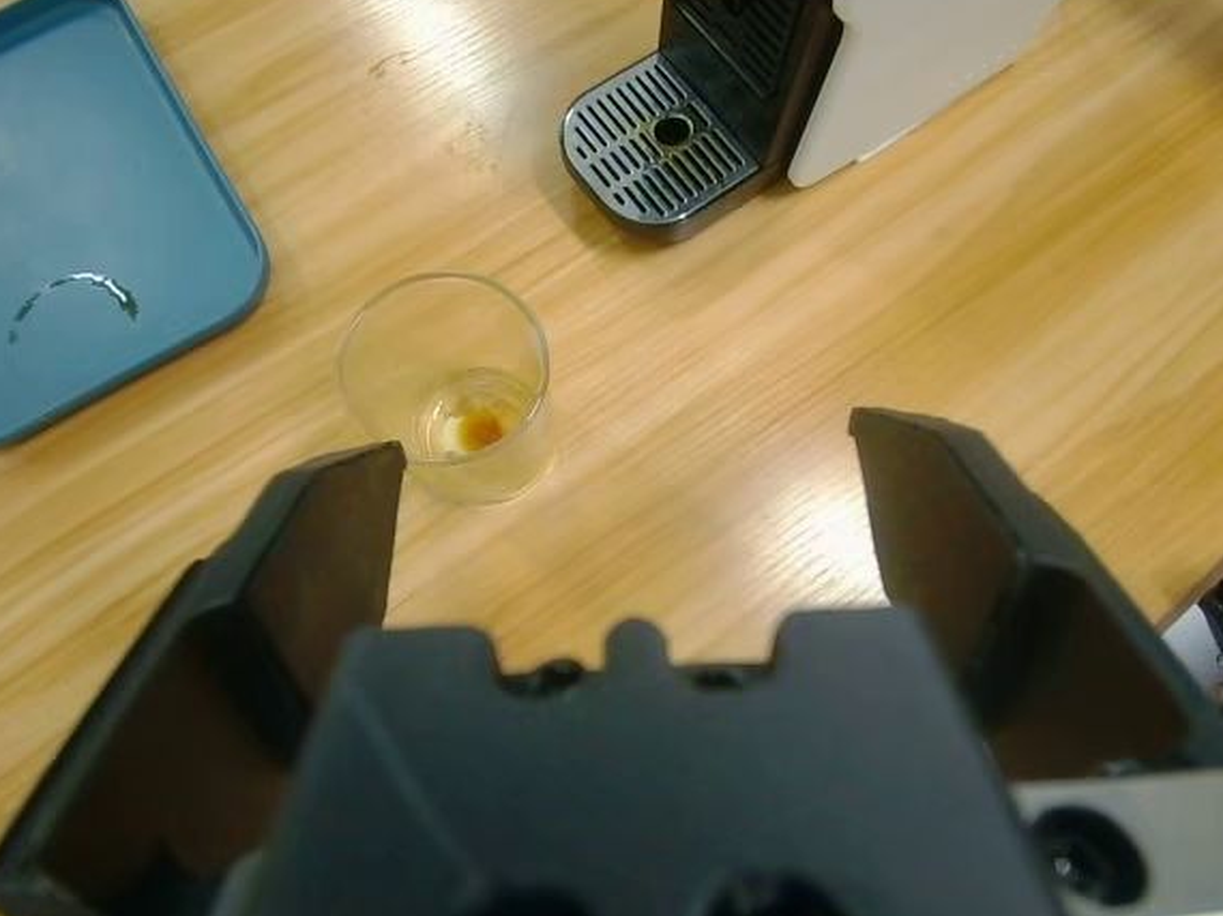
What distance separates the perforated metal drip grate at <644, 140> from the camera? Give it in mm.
309mm
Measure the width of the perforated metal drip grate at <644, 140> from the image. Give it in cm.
7cm
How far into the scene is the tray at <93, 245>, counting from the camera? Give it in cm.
31cm
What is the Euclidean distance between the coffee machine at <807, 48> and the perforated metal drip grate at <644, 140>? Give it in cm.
9cm
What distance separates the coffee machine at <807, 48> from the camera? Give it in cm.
24cm
